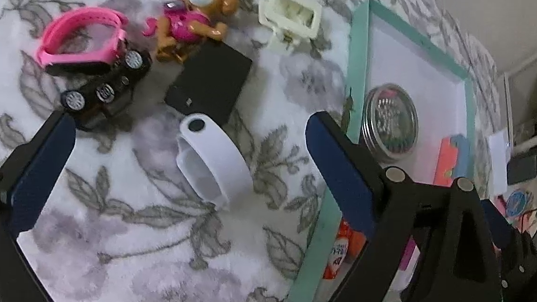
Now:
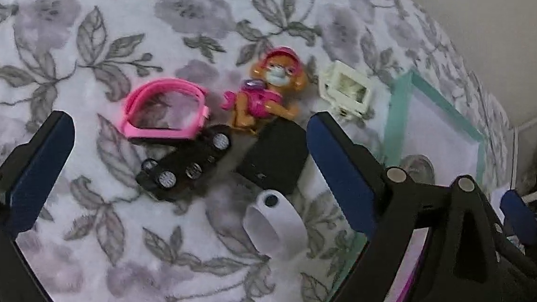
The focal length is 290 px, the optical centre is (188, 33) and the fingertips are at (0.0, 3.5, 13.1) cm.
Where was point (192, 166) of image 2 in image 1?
[104, 88]
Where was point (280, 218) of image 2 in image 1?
[213, 149]
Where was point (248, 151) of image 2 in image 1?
[176, 79]
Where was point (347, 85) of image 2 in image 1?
[293, 13]
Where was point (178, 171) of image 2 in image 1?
[88, 92]
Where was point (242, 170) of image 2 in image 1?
[170, 100]
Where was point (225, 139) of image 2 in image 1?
[139, 57]
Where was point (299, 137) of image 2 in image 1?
[233, 60]
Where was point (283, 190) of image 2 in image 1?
[216, 118]
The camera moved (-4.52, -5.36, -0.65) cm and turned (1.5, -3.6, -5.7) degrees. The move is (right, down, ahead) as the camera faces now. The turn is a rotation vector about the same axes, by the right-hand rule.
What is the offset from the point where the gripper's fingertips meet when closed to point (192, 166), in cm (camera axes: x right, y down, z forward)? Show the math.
Match in image 1: (104, 88)
Lens distortion: too large to triangulate
Depth ≈ 17.1 cm
Right of the camera ≈ 0.3 cm
Down from the camera ≈ 8.5 cm
Offset = (right, down, depth) − fingertips = (0.3, 8.5, 17.1) − (0.0, 3.5, 13.1) = (0.3, 5.0, 4.0) cm
Is that point where the fingertips would close? no
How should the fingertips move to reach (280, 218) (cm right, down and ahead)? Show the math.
Match in image 1: (213, 149)
Lens distortion: too large to triangulate
Depth ≈ 15.0 cm
Right of the camera ≈ 5.9 cm
Down from the camera ≈ 11.8 cm
Offset = (right, down, depth) − fingertips = (5.9, 11.8, 15.0) − (0.0, 3.5, 13.1) = (5.9, 8.3, 1.9) cm
Is that point where the fingertips would close? no
